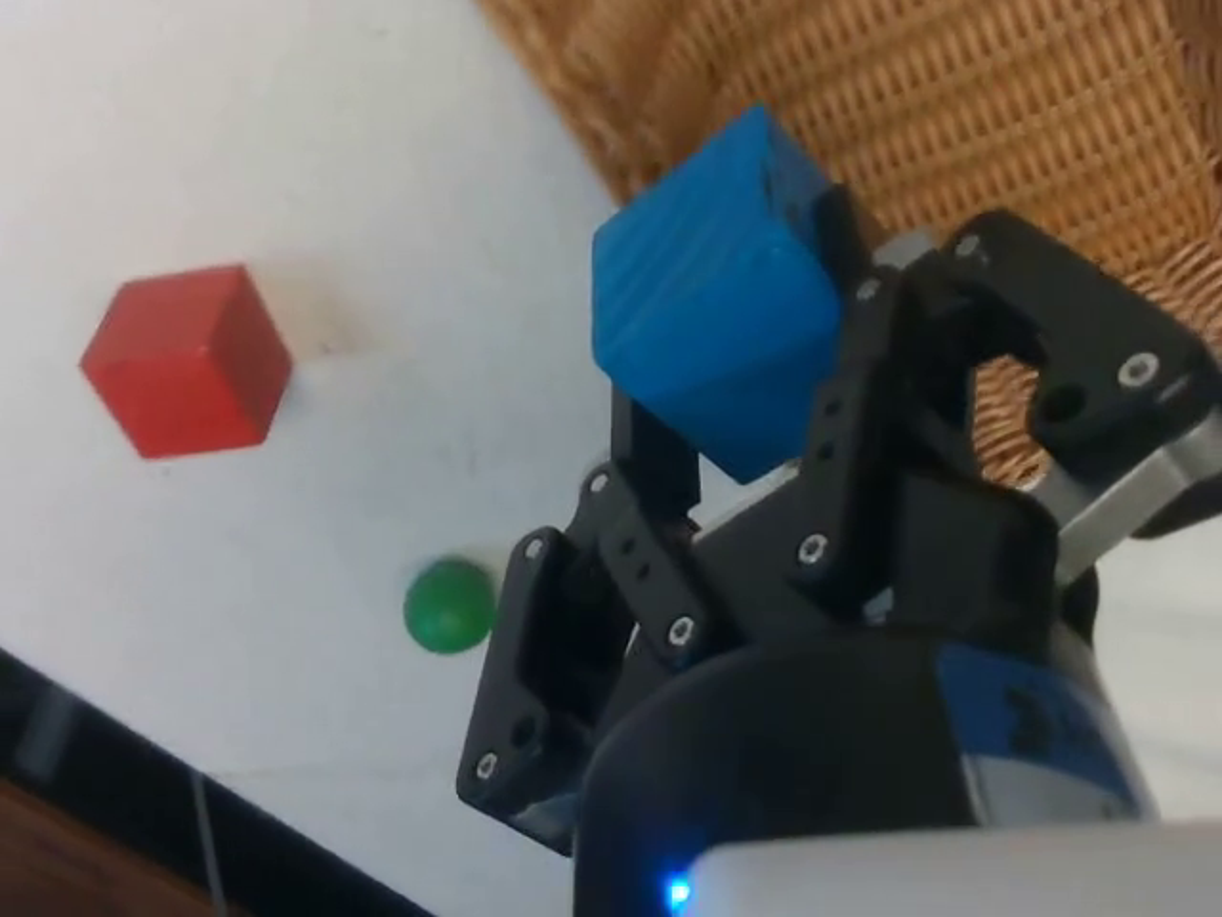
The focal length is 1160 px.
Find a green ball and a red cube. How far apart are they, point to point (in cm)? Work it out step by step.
Green ball: pixel (451, 597), depth ~ 53.6 cm
Red cube: pixel (188, 363), depth ~ 40.9 cm
Offset in the image plane ~ 12.0 cm
Depth offset = 53.6 - 40.9 = 12.7 cm
Distance = sqrt(offset in the image plane**2 + depth offset**2) = sqrt(12.0**2 + 12.7**2) = 17.5 cm
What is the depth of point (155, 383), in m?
0.416
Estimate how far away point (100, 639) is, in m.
0.619
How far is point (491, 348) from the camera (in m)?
0.462
